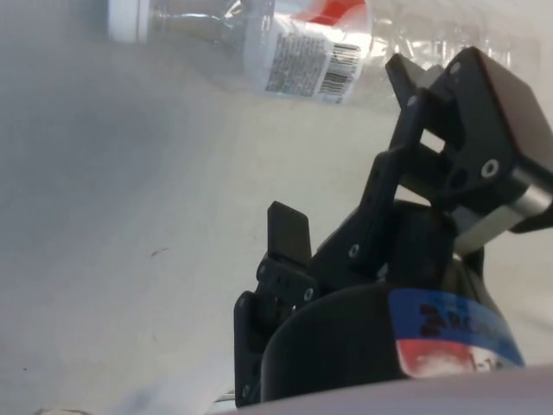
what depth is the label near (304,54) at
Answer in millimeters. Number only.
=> 251
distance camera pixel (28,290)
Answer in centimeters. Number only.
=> 43.6
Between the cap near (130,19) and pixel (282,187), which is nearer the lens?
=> cap near (130,19)
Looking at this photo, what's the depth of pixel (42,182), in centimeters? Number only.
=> 36.1
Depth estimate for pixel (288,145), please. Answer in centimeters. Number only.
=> 37.1
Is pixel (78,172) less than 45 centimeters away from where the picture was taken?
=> Yep
